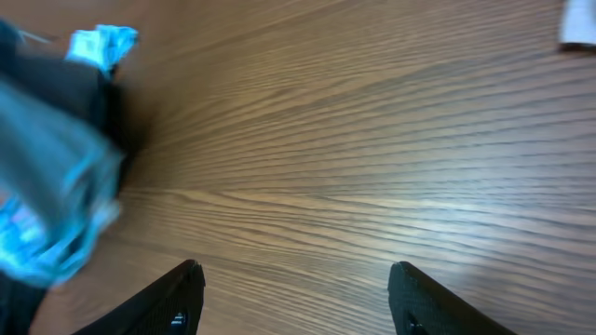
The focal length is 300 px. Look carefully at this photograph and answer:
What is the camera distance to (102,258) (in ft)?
1.446

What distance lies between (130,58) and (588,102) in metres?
0.619

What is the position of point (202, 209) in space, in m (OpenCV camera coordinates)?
(-0.111, 0.052, 0.363)

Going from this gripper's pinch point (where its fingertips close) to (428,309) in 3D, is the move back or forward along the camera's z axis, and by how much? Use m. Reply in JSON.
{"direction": "back", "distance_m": 0.026}

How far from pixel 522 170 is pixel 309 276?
0.623 feet

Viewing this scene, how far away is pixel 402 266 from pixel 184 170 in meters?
0.356

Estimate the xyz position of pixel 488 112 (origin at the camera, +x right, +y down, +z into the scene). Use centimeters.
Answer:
(15.2, -4.2, 23.5)

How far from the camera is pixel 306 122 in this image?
318 mm

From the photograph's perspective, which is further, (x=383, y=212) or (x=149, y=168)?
(x=149, y=168)

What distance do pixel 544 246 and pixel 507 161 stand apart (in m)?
0.062

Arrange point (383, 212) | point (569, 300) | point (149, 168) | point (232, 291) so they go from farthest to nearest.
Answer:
point (149, 168)
point (232, 291)
point (383, 212)
point (569, 300)

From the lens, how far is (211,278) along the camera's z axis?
1.087ft

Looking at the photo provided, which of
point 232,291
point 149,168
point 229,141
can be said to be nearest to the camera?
point 232,291

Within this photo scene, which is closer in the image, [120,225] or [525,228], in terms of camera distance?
[525,228]

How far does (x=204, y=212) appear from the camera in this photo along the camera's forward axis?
1.183 feet

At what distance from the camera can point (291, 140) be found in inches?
12.70

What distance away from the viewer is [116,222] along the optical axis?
44.4 centimetres

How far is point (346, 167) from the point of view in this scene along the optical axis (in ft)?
0.931

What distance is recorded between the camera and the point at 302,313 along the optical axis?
0.891 feet

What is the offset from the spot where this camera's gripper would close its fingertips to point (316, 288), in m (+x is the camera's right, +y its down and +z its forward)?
(0.019, 0.075, 0.176)

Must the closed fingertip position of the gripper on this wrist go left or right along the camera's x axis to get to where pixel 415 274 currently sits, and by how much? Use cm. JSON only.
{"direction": "right", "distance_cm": 3.2}

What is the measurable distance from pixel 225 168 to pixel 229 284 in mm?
129

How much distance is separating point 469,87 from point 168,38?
1.490ft

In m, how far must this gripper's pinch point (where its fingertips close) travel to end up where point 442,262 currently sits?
0.177

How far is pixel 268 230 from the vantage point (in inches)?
12.20

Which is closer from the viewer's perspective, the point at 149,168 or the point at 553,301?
the point at 553,301

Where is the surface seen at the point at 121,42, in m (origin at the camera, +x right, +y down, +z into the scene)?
(-0.320, -0.229, 0.552)
